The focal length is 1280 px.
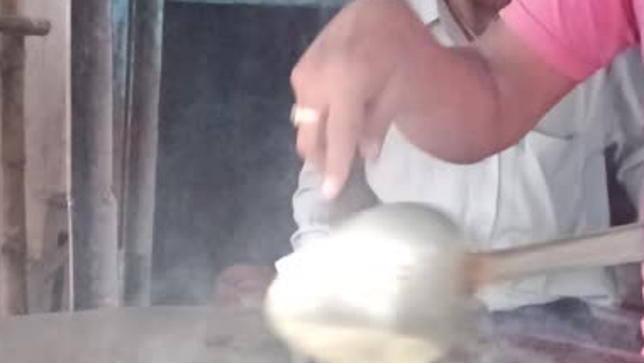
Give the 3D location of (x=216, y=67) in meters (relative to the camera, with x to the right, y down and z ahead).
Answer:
(-0.25, -0.27, 2.96)

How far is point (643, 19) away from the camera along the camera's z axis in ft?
4.88

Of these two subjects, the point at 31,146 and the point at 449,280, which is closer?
the point at 449,280

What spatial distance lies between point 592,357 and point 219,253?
171 centimetres

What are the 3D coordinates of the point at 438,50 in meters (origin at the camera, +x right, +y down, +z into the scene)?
(0.14, -0.15, 1.50)

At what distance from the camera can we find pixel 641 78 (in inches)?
113

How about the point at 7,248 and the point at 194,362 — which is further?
the point at 7,248

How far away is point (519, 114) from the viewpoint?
1.57 meters

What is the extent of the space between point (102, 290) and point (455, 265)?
146 cm

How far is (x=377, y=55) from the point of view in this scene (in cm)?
141

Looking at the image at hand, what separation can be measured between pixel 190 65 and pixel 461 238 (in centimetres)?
178

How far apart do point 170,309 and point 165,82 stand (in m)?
1.34

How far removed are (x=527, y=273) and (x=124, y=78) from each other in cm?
176

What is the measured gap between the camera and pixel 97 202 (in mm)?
2489

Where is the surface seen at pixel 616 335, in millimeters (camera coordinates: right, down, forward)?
(638, 333, 2834)

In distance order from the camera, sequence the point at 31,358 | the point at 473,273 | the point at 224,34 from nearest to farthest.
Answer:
1. the point at 473,273
2. the point at 31,358
3. the point at 224,34

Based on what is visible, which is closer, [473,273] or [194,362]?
[473,273]

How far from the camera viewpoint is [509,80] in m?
1.56

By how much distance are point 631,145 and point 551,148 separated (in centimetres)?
24

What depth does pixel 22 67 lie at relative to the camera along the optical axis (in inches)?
115

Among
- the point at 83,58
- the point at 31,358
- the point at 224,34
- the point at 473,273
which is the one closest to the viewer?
the point at 473,273

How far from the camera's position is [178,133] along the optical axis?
2945mm

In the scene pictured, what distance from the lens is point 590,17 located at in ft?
5.05
